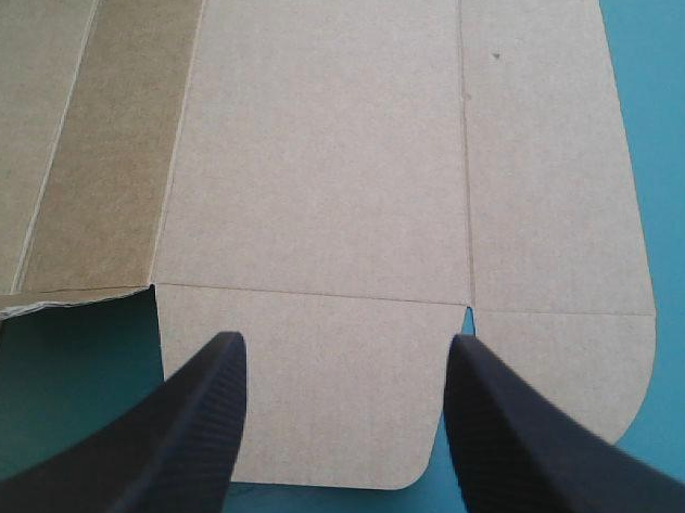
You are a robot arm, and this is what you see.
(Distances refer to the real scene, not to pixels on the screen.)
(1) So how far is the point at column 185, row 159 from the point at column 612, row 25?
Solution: About 0.311 m.
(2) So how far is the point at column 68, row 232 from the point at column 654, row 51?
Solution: About 0.405 m.
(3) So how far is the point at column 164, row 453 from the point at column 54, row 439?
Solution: About 0.267 m.
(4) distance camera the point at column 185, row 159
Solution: About 0.340 m.
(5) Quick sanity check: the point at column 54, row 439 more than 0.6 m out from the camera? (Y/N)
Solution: N.
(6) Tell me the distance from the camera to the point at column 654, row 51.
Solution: About 0.368 m.
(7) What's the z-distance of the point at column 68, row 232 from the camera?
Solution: About 0.332 m.
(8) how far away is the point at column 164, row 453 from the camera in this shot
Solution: About 0.074 m.
